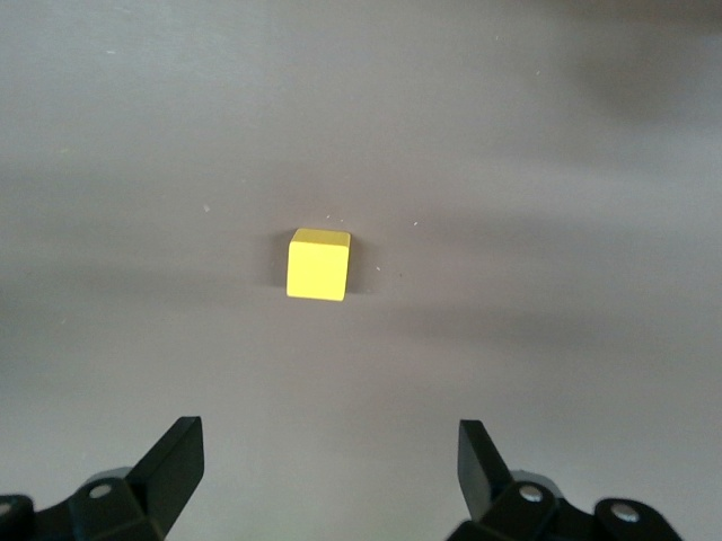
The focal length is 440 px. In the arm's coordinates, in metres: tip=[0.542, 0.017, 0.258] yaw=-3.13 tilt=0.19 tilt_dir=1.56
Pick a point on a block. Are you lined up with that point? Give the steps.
Block: pixel (317, 265)
Where the gripper would land: (349, 266)
Offset right in the picture ≈ -0.027 m
Offset up in the picture ≈ 0.002 m
Picture right, in the arm's axes = (cos(yaw), sin(yaw)) = (cos(-3.13), sin(-3.13)) = (-1.000, -0.012)
Picture up, in the arm's axes = (-sin(yaw), cos(yaw)) = (0.012, -1.000)
Move = offset right · picture right + offset up · picture up = -0.027 · (-1.000, -0.012) + 0.002 · (0.012, -1.000) = (0.027, -0.002) m
Goal = tip + move = (0.542, 0.017) + (0.027, -0.002) = (0.569, 0.015) m
Distance to move = √(0.027² + (-0.002)²) = 0.027 m
Lined up (within 0.02 m)? 0.027 ≥ 0.02, so no
